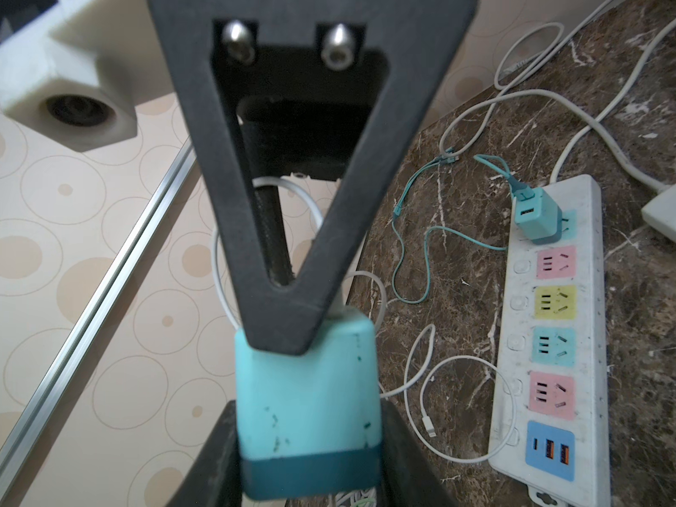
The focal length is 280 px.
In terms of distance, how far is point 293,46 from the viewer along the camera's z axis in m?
0.06

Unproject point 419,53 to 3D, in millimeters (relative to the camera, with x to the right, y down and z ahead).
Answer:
(15, -36, 56)

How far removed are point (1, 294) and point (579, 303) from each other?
0.69 m

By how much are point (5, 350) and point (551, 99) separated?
85.8 cm

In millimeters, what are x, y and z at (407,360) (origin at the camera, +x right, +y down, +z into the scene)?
(104, 152, 447)

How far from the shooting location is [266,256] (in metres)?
0.07

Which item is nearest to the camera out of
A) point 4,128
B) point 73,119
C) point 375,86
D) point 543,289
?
point 375,86

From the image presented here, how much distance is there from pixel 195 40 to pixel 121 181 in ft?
1.73

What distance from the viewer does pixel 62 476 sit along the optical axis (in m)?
0.36

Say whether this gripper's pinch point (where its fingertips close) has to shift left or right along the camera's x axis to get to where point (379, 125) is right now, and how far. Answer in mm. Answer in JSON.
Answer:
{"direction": "right", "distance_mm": 19}

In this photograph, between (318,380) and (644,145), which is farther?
(644,145)

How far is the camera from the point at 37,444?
0.35 m

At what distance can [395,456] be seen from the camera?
71mm

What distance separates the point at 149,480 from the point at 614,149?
0.76 metres

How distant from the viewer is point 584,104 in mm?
418

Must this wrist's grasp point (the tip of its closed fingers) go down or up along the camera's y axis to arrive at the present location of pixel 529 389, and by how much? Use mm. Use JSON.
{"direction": "down", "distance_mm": 70}

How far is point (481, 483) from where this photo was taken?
30.9 cm

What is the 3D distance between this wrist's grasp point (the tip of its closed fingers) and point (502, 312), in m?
0.32

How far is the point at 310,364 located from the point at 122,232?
0.51m

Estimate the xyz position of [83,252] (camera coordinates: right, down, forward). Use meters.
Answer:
(-0.401, -0.001, 0.407)

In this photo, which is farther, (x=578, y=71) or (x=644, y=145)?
(x=578, y=71)

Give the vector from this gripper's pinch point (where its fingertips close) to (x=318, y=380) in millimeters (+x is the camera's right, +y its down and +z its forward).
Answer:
(5, -19, -18)

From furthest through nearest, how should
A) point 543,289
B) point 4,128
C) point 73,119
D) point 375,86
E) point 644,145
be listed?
point 4,128, point 644,145, point 543,289, point 73,119, point 375,86

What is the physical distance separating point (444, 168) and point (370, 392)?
1.911ft

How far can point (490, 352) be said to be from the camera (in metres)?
0.36

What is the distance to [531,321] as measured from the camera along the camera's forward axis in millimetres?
315
